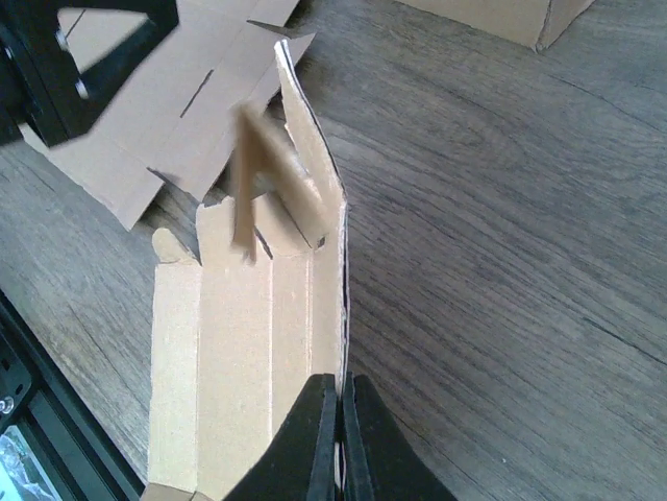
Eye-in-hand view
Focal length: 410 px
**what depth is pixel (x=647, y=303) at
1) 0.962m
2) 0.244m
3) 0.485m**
2)

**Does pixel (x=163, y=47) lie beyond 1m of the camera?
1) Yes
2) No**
2)

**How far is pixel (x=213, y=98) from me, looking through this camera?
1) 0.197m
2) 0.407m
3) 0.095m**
2)

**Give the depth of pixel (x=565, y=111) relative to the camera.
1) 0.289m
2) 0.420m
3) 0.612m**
1)

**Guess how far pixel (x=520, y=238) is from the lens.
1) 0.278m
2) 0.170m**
1)

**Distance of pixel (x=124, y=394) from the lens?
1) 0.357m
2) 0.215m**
1)

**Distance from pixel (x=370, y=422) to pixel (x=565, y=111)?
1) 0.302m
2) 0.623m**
1)

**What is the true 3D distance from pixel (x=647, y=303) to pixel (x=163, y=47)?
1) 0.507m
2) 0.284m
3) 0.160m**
1)

